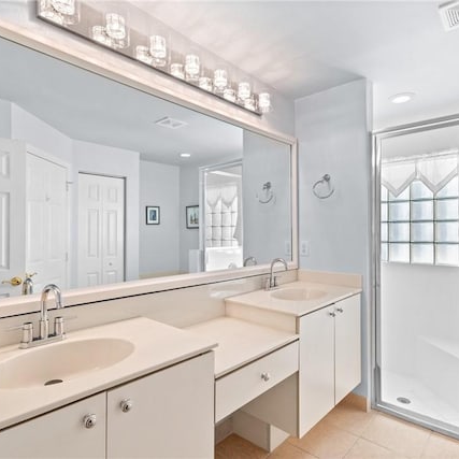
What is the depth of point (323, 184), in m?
2.369
